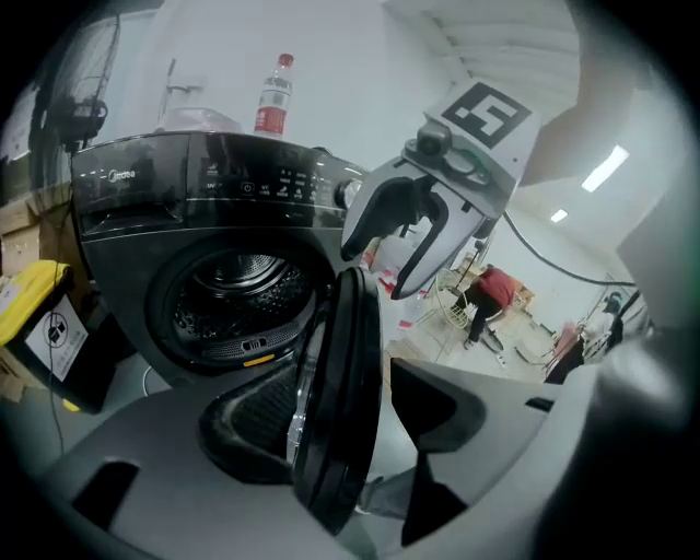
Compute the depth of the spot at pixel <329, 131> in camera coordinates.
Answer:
About 0.812 m
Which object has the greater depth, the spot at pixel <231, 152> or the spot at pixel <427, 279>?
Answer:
The spot at pixel <231, 152>
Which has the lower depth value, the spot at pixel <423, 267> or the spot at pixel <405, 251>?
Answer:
The spot at pixel <423, 267>
